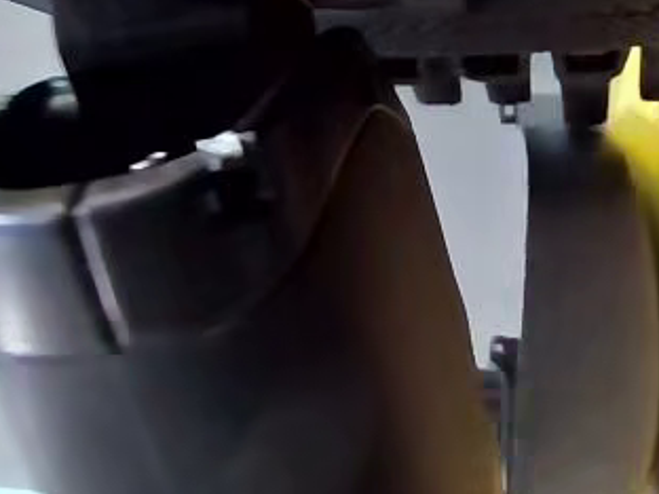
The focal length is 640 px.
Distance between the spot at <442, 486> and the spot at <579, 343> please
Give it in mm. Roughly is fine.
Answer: It's about 60mm.
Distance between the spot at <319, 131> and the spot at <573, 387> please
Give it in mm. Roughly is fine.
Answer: It's about 95mm.
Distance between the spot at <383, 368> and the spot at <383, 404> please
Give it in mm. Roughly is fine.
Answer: It's about 4mm.
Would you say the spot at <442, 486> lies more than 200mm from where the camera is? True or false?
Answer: false
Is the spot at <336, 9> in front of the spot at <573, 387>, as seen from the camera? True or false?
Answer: true
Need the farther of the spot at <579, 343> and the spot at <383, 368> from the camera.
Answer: That's the spot at <579, 343>.
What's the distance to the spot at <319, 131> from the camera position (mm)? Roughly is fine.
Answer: It's about 62mm away.
